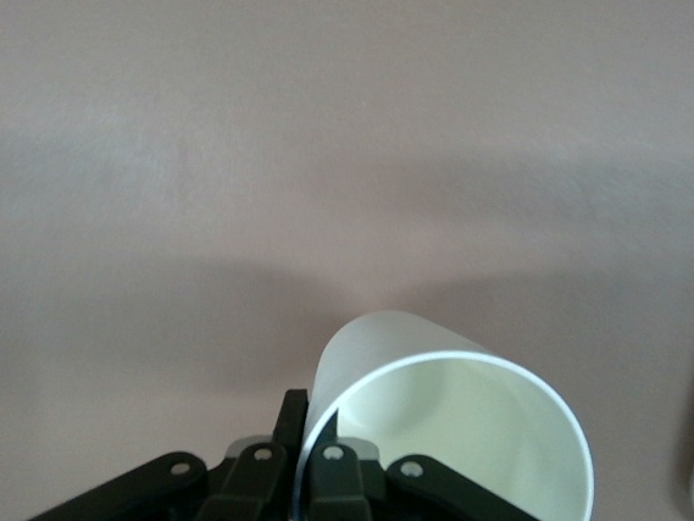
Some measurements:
Tell me if pixel (492,104) is nearer to the camera than 20 inches. Write 1 for yes and 0 for no.
Answer: 1
Tell me if pixel (103,286) is nearer to the camera than 5 inches. Write 1 for yes and 0 for no.
Answer: 0
Tell me if pixel (6,199) is nearer to the camera than 20 inches. Write 1 for yes and 0 for no.
Answer: 1
Tell me if pixel (522,455) is nearer to the camera than 3.5 inches. Write 1 for yes and 0 for no.
Answer: 0
Tell me if pixel (407,55) is nearer to the camera than 4 inches. Write 1 for yes and 0 for no.
Answer: 0
Tell me if pixel (198,100) is nearer to the camera than 20 inches. Write 1 for yes and 0 for no.
Answer: 1
I'm checking: pixel (33,278) further than 20 inches from the camera? Write 1 for yes and 0 for no.
Answer: 0
